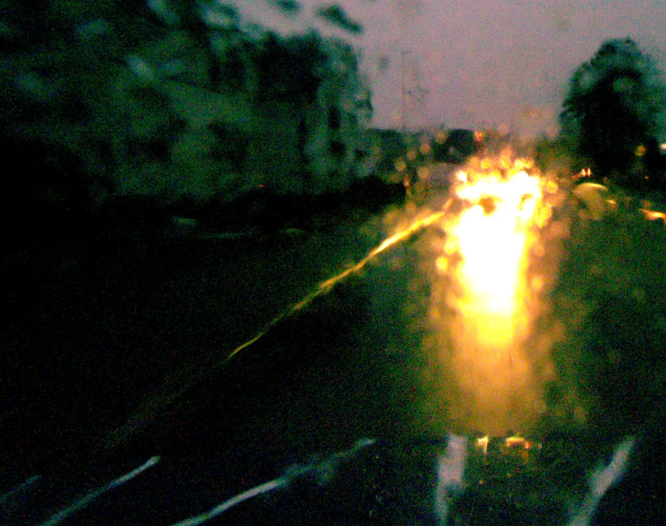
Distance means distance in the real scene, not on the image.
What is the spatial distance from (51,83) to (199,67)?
4.73 metres

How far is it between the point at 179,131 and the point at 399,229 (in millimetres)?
7758

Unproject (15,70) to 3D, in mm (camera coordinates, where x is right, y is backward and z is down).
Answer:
(-7628, -14221, -4833)

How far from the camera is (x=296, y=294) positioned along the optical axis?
311 inches

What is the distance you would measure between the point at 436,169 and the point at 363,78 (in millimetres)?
38266

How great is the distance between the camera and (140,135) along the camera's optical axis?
604 inches

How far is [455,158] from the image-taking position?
2743 inches

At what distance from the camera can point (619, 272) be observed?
7748 millimetres

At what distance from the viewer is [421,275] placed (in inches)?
352

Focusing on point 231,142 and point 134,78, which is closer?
point 134,78

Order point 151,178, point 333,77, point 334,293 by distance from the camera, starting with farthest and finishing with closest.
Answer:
point 333,77 > point 151,178 > point 334,293

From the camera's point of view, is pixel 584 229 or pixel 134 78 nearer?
pixel 584 229

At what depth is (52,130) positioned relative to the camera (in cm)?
1405

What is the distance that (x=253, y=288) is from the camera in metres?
8.29

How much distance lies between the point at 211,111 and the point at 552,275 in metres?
14.1

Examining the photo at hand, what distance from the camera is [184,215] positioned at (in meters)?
17.6

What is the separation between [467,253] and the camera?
11.0 m

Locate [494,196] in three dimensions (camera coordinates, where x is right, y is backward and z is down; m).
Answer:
(8.64, -26.47, -3.45)

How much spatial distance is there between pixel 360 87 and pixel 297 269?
2868cm

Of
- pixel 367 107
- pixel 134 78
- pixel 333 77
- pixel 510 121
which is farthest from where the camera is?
pixel 367 107

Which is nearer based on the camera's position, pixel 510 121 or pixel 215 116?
pixel 215 116

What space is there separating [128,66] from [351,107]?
2050 cm

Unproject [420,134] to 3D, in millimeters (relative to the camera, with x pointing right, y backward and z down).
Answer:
(12977, -75593, -19436)
